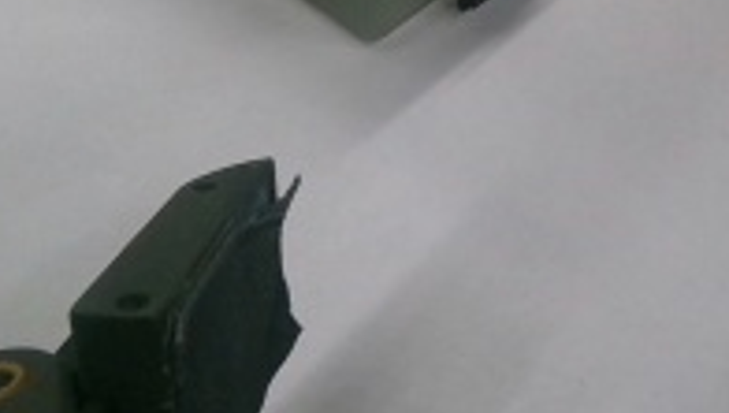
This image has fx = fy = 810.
* **line length the point at (87,202) to the point at (83,5) (cm):** 5.0
* **closer one (the point at (459,407), the point at (466,165)):** point at (459,407)
* **camera range to the point at (83,5) (cm):** 17.7
* **the point at (50,109) observed depth (cm):** 16.1
* **the point at (87,202) z-depth (cm):** 15.1
